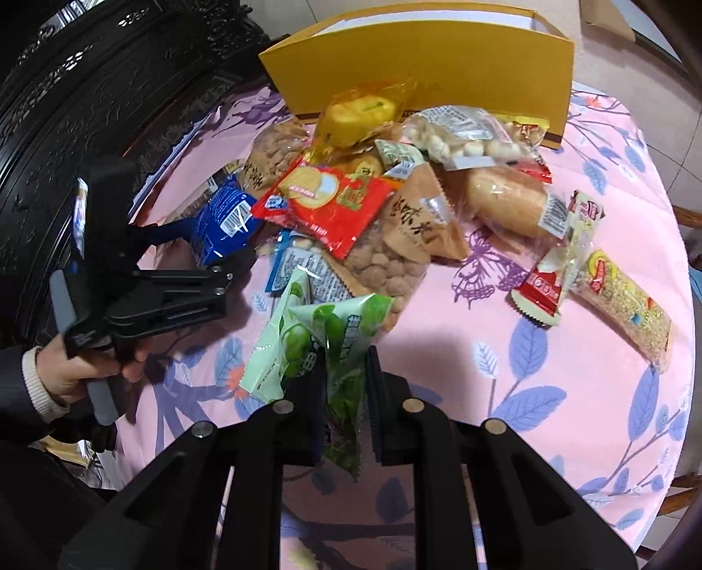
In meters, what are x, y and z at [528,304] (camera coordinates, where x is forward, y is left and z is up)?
(0.135, -0.107, -0.011)

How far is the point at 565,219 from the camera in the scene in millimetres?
117

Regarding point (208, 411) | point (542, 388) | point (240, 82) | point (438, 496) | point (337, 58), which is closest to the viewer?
point (438, 496)

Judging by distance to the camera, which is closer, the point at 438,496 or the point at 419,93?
the point at 438,496

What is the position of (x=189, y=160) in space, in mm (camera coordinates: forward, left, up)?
(390, 291, 231)

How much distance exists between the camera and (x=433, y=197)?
0.149 m

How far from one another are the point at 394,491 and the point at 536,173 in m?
0.233

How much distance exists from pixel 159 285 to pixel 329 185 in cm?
12.9

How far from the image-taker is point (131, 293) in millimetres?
123

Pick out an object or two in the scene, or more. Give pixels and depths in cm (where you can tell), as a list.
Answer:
- yellow box (417, 74): 18.5 cm
- bench (95, 109)
- long yellow bar (627, 302)
- green packet (306, 346): 13.9 cm
- red biscuit packet (324, 197): 16.7 cm

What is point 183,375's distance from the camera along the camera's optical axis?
19.8 cm

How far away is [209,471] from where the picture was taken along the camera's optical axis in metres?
0.051

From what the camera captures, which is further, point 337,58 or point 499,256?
point 337,58

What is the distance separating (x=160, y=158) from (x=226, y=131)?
0.138m

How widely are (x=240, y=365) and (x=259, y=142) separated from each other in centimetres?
21.7

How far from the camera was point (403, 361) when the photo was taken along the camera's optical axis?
153 mm

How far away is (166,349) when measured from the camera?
218mm

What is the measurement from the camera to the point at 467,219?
14.9 cm
